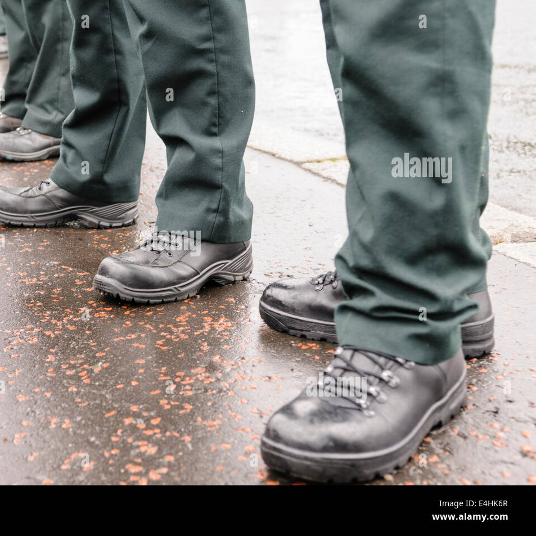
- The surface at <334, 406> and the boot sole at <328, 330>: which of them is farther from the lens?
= boot sole at <328, 330>
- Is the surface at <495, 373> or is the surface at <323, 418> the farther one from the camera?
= surface at <495, 373>
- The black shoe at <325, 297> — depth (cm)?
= 127.4
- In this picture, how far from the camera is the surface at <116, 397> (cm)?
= 114.4
